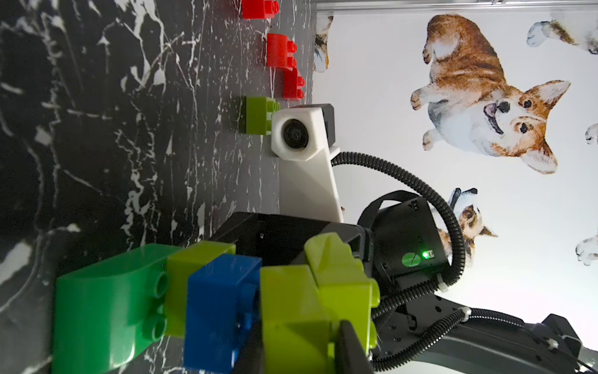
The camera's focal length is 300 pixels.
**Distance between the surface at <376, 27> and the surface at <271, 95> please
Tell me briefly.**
Estimated: 53.6 cm.

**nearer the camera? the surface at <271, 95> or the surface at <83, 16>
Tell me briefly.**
the surface at <83, 16>

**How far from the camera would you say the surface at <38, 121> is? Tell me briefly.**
Estimated at 8.8 cm.

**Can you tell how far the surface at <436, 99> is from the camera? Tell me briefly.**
Around 71.5 cm.

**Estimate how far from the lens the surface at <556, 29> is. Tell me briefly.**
Somewhere near 66.7 cm.

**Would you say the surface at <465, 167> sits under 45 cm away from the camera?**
nope

